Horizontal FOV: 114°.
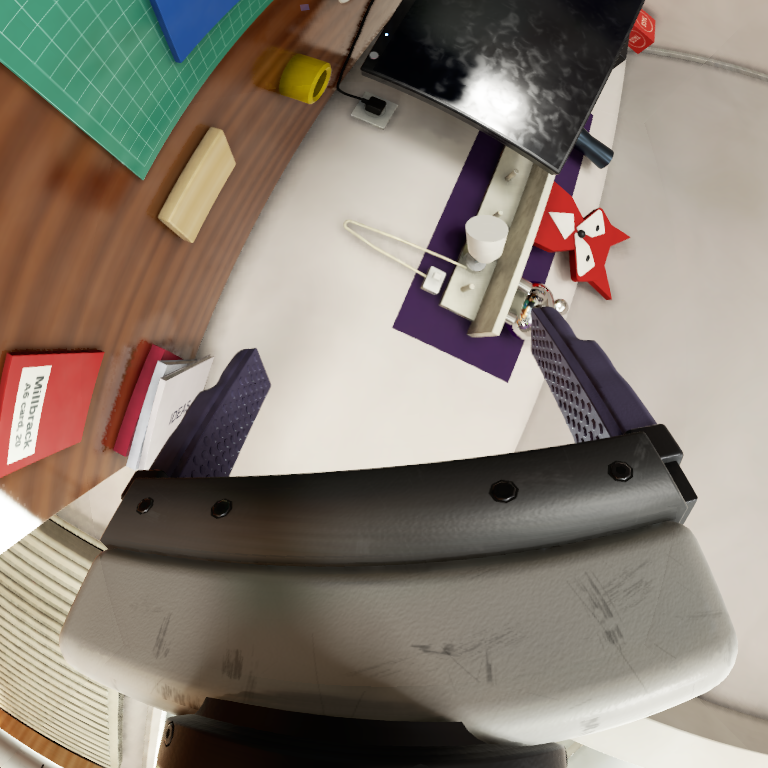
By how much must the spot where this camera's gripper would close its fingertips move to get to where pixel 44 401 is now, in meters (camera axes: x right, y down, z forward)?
(-0.295, 0.029, 0.088)

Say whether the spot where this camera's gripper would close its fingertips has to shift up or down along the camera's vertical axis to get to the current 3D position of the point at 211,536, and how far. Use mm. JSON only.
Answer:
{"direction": "down", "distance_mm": 41}

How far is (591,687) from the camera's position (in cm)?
3.0

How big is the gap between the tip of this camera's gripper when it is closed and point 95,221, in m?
0.277

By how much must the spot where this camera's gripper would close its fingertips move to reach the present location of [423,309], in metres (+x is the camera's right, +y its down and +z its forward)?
(0.078, -0.139, 0.630)

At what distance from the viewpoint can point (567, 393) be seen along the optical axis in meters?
0.108

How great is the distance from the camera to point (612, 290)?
79.7 cm

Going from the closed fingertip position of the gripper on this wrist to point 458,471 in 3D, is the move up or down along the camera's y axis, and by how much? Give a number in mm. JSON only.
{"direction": "down", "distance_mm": 29}

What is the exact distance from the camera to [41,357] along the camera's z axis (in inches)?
8.66

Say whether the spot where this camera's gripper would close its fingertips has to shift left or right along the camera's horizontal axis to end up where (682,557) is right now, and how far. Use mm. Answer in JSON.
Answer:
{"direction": "right", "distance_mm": 38}

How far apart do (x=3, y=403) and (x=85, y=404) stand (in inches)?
5.42

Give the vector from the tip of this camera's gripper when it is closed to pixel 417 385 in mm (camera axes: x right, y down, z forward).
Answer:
(66, 17, 643)

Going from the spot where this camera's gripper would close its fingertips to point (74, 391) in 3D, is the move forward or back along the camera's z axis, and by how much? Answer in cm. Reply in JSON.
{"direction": "forward", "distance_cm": 13.6}

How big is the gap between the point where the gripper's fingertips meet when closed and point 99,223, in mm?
280

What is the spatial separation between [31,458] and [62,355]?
0.323 feet

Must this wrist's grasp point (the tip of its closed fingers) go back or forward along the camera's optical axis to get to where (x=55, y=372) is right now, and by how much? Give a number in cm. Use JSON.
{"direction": "forward", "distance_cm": 9.4}

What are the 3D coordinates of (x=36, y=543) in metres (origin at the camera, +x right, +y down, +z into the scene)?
(-0.785, 0.360, 0.564)

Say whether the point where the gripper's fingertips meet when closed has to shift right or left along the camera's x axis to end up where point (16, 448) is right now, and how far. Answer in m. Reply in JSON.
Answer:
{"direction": "left", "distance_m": 0.304}

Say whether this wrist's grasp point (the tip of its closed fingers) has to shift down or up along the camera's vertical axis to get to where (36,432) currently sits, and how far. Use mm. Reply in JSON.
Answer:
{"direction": "down", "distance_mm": 56}

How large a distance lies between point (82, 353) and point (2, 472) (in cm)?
13.5
